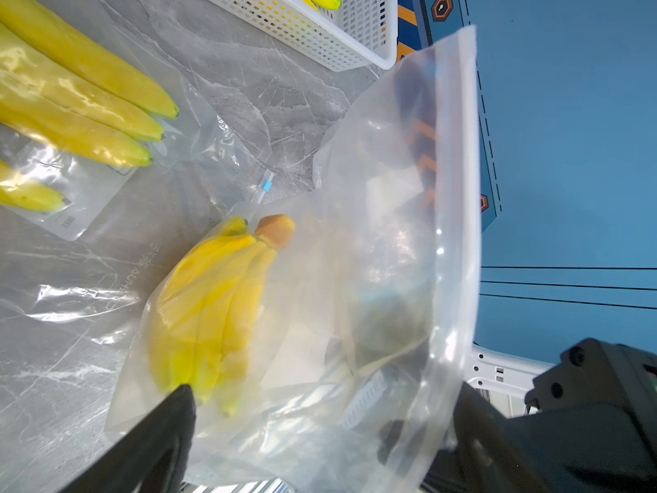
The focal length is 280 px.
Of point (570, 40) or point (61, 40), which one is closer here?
point (61, 40)

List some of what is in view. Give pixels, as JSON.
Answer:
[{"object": "banana", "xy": [212, 307]}, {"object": "clear zip-top bag", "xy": [387, 256]}]

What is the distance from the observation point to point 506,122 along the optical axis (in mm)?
560

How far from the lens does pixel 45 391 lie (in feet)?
0.80

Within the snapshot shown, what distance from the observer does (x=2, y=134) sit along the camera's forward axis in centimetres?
23.3

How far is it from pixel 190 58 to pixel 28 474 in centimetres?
42.4

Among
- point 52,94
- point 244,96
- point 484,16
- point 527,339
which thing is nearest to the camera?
point 52,94

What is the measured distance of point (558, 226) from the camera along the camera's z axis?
0.56 metres

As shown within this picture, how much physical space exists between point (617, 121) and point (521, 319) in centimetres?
41.6

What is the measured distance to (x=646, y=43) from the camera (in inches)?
16.19

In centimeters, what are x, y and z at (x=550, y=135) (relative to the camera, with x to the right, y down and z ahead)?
(41.5, -19.4, 52.1)

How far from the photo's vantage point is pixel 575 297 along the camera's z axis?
0.58m

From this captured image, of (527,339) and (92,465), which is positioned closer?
(92,465)

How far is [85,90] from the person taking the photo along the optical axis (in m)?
0.24

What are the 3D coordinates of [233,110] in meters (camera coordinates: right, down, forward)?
(-0.129, -0.172, 0.369)

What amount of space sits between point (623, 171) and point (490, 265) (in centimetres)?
28.2

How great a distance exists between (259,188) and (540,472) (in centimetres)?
38.0

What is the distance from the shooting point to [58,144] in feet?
0.79
